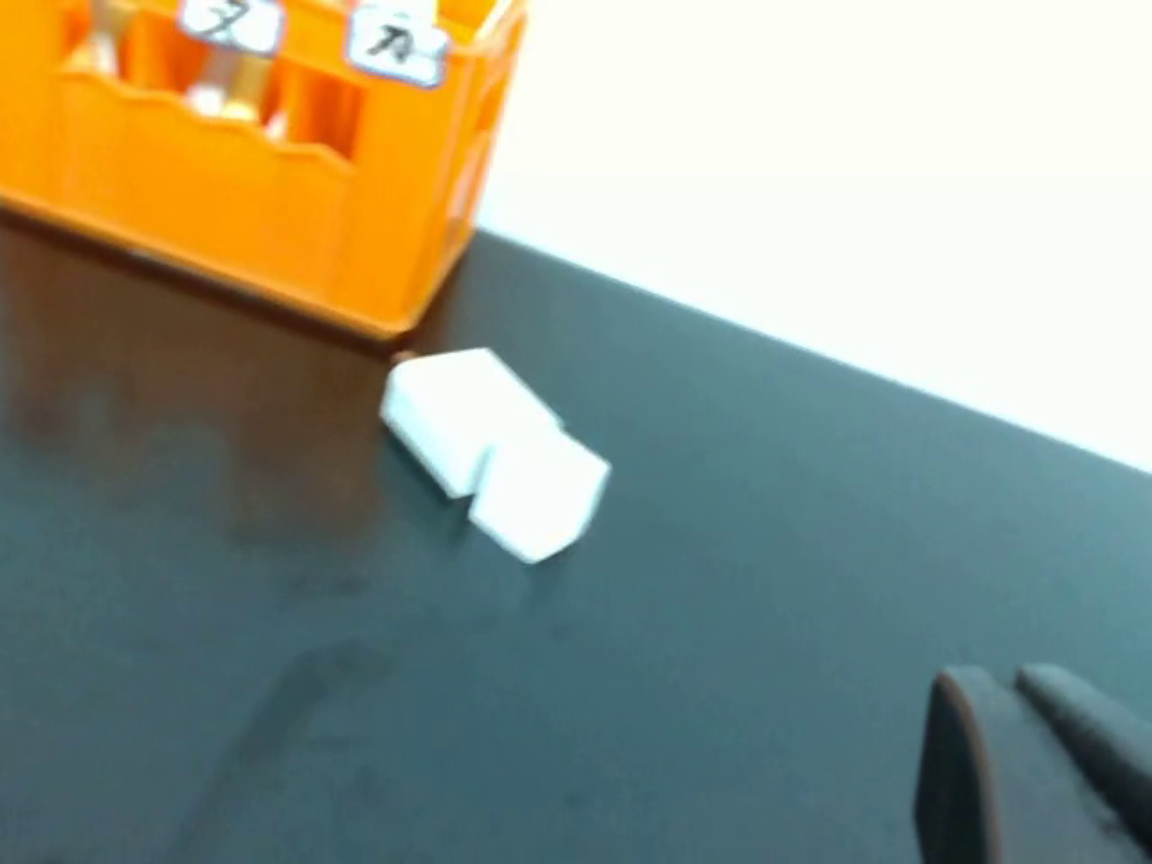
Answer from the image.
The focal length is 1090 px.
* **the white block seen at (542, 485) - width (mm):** 46
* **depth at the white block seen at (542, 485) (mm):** 392
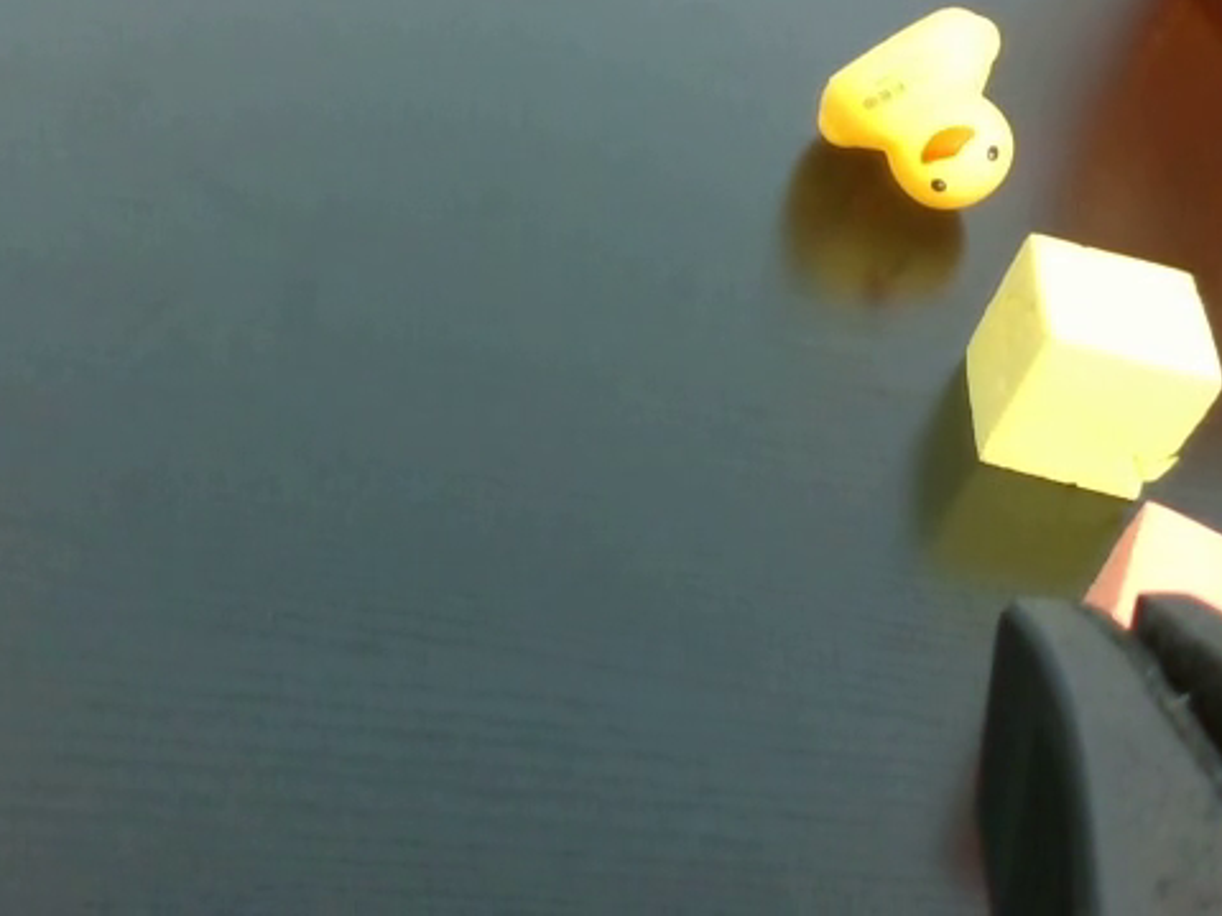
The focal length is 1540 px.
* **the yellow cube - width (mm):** 54
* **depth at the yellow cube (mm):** 313
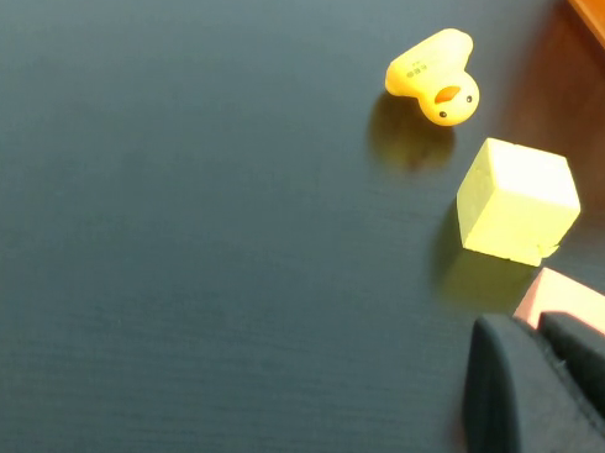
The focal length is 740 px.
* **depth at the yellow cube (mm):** 312
